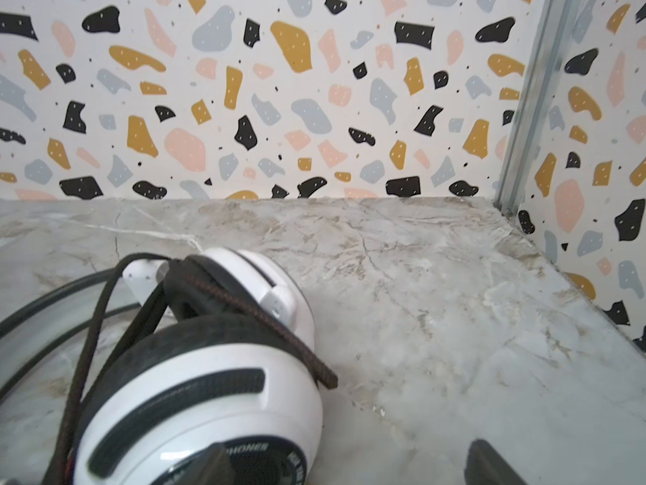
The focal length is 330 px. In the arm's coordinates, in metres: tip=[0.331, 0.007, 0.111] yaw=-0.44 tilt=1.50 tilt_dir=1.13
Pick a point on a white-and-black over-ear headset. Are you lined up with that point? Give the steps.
White-and-black over-ear headset: at (200, 385)
Where the gripper would land if lowered straight down: below the picture
Gap right in the picture ≈ -0.052 m
Gap up in the picture ≈ 0.028 m
Picture right, in the arm's axes = (cos(yaw), sin(yaw)) = (cos(-0.44), sin(-0.44)) = (0.905, -0.426)
Picture up, in the arm's axes = (-sin(yaw), cos(yaw)) = (0.426, 0.905)
Move = gap right × picture right + gap up × picture up = -0.052 × (0.905, -0.426) + 0.028 × (0.426, 0.905) = (-0.035, 0.047) m
New position = tip + move = (0.331, 0.007) + (-0.035, 0.047) = (0.296, 0.054) m
Distance to move = √((-0.035)² + 0.047²) = 0.059 m
Lined up (within 0.02 m)? 0.059 ≥ 0.02, so no
